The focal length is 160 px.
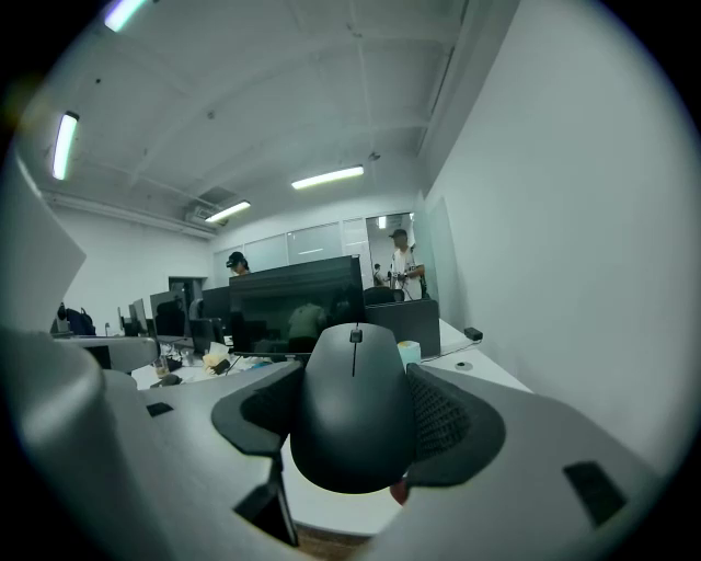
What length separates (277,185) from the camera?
12.791 ft

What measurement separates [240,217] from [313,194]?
7.432ft

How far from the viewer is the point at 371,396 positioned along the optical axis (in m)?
0.075

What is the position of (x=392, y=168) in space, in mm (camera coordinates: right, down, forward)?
(999, -2800, 3596)

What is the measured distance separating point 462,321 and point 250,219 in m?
5.303

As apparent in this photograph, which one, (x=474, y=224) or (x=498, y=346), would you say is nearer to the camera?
(x=498, y=346)

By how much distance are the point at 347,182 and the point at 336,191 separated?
0.353m

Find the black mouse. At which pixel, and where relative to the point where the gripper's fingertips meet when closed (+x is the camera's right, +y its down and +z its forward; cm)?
[352,422], offset (0.7, 1.5, -4.1)

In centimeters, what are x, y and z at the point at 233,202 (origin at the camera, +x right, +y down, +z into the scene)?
(-346.1, -230.1, 397.2)

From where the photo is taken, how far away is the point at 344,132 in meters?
2.493

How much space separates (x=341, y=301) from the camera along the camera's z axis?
0.625 meters

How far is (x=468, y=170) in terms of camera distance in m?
1.548

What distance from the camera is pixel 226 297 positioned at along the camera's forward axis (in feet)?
3.536

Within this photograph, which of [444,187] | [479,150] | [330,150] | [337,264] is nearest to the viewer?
[337,264]

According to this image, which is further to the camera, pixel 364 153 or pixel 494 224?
pixel 364 153

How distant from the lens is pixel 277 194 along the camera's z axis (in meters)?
3.901

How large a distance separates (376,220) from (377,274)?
4.098 feet

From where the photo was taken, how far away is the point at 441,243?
8.590ft
